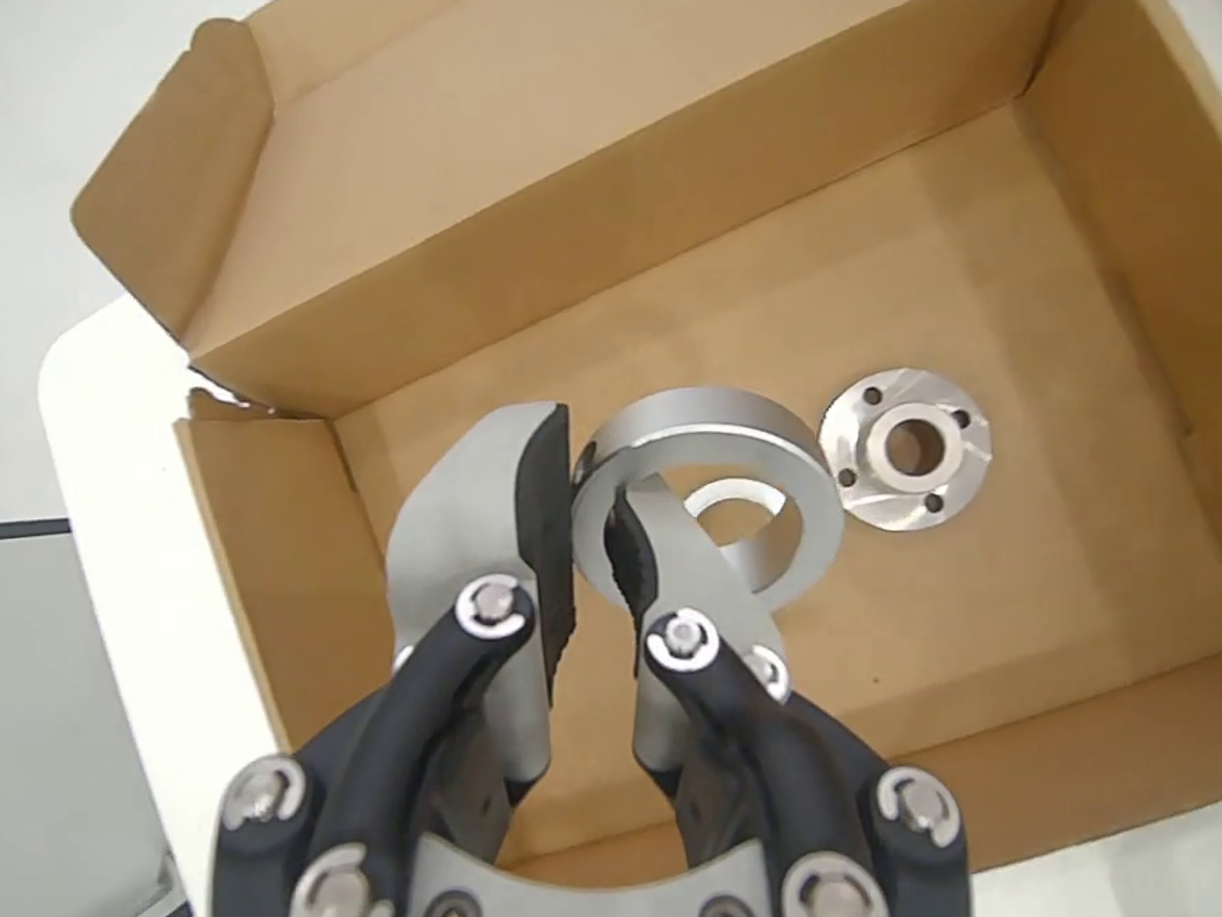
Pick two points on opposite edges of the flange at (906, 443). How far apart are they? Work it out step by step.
Actual span ≈ 5.6 cm
Edge pixels: (880, 372), (938, 525)
Apparent span = √((938 - 880)² + (525 - 372)²) = 164 px
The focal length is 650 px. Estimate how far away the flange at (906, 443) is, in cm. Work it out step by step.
Distance = focal length × actual span / apparent span = 650 × 5.6 / 164 = 22.2 cm
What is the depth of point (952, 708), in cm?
22.3
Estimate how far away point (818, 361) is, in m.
0.236
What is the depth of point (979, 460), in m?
0.217
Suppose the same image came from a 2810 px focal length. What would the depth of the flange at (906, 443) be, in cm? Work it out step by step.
Distance = focal length × actual span / apparent span = 2810 × 5.6 / 164 = 96.0 cm
